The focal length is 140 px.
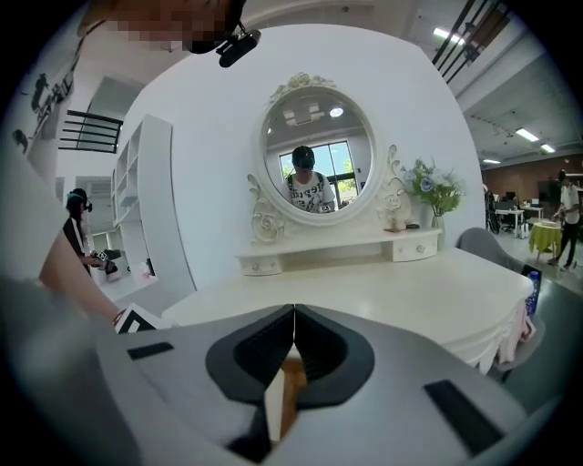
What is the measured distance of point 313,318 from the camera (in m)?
0.08

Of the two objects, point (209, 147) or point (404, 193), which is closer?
point (404, 193)

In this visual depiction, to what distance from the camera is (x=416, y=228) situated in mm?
393

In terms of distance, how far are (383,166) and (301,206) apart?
1.168 feet

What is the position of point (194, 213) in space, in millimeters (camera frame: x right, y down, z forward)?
(-601, -134, 725)

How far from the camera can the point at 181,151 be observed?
2.260 feet

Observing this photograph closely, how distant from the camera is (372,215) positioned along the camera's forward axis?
1.556 feet

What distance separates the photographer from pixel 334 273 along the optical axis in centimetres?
41.9

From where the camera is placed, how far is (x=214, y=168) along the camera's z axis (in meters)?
0.63

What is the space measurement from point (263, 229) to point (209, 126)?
70.2 cm

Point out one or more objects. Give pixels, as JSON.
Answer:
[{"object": "oval mirror", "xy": [314, 150]}, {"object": "flower vase", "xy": [435, 196]}]

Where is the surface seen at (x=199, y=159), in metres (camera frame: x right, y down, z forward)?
(-0.553, -0.443, 0.652)

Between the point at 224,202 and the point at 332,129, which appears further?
the point at 224,202

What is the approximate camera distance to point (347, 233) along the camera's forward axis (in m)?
0.51

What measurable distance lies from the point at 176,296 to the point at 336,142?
4.098 feet

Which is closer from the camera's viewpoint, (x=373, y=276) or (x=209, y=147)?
(x=373, y=276)

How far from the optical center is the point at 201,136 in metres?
0.62

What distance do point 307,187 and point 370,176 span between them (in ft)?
0.82
